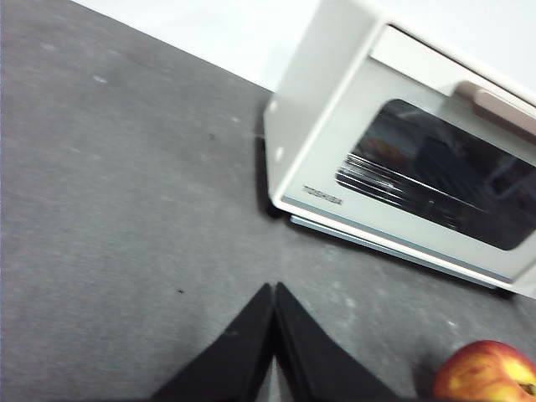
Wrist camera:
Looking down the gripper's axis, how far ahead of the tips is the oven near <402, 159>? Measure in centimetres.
21.8
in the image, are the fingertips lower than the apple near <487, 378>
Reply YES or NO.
NO
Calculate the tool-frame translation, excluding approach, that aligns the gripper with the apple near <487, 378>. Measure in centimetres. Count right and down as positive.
(13.6, 12.2)
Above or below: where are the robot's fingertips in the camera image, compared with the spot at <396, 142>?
below
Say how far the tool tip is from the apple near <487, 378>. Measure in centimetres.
20.2
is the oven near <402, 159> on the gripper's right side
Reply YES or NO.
YES
